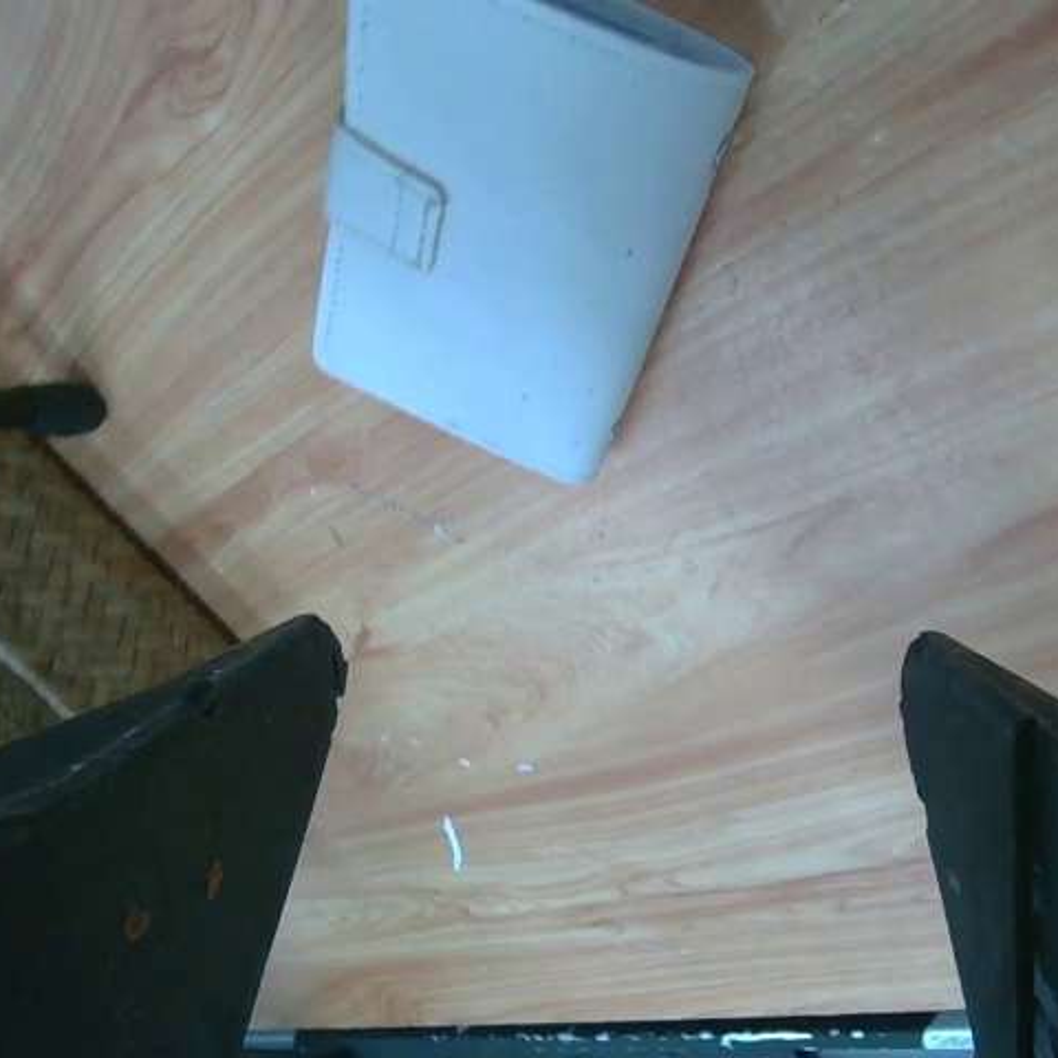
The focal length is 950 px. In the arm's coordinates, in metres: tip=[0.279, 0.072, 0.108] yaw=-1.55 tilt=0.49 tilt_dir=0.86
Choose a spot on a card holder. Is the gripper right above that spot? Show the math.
Card holder: pixel (536, 120)
Spot straight below the gripper: (779, 405)
Gap right in the image ≈ -0.042 m
Gap up in the image ≈ 0.065 m
Image right, in the arm's axes = (cos(yaw), sin(yaw)) = (cos(-1.55), sin(-1.55)) = (0.021, -1.000)
Image up, in the arm's axes = (-sin(yaw), cos(yaw)) = (1.000, 0.021)
Move = gap right * image right + gap up * image up = -0.042 * (0.021, -1.000) + 0.065 * (1.000, 0.021) = (0.064, 0.043) m
Target = tip + move = (0.279, 0.072) + (0.064, 0.043) = (0.343, 0.115) m
Distance to move = sqrt(0.064^2 + 0.043^2) = 0.077 m
Lined up (within 0.02 m)? 0.077 >= 0.02, so no
